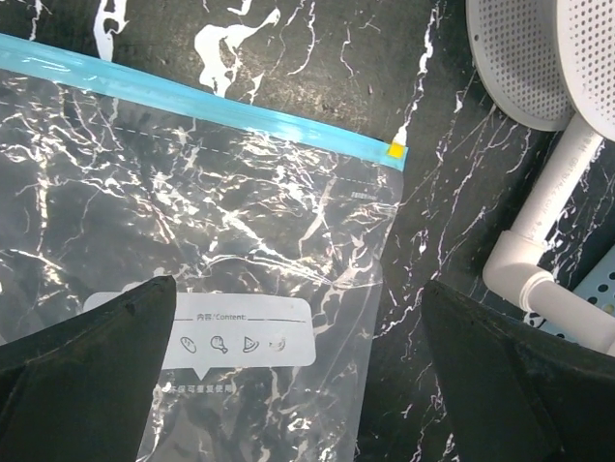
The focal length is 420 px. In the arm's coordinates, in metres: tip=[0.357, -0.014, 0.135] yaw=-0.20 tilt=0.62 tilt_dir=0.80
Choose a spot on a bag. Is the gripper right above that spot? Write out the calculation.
Bag: at (142, 213)
Where the gripper would land: (228, 200)
Offset right in the picture ≈ -0.048 m
Offset up in the picture ≈ -0.004 m
Picture right, in the arm's axes = (cos(yaw), sin(yaw)) = (cos(-0.20), sin(-0.20)) = (0.980, -0.199)
Picture up, in the arm's axes = (-sin(yaw), cos(yaw)) = (0.199, 0.980)
Move = offset right · picture right + offset up · picture up = -0.048 · (0.980, -0.199) + (-0.004) · (0.199, 0.980) = (-0.048, 0.006) m
New position = tip + move = (0.357, -0.014) + (-0.048, 0.006) = (0.309, -0.008) m
Distance to move = √((-0.048)² + 0.006²) = 0.048 m
Lined up (within 0.02 m)? 0.048 ≥ 0.02, so no
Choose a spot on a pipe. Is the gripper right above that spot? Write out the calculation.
Pipe: at (548, 281)
Where the gripper would land: (228, 200)
Offset right in the picture ≈ 0.216 m
Offset up in the picture ≈ -0.066 m
Picture right, in the arm's axes = (cos(yaw), sin(yaw)) = (cos(-0.20), sin(-0.20)) = (0.980, -0.199)
Picture up, in the arm's axes = (-sin(yaw), cos(yaw)) = (0.199, 0.980)
Move = offset right · picture right + offset up · picture up = 0.216 · (0.980, -0.199) + (-0.066) · (0.199, 0.980) = (0.199, -0.108) m
New position = tip + move = (0.357, -0.014) + (0.199, -0.108) = (0.556, -0.122) m
Distance to move = √(0.199² + (-0.108)²) = 0.226 m
Lined up (within 0.02 m)? 0.226 ≥ 0.02, so no
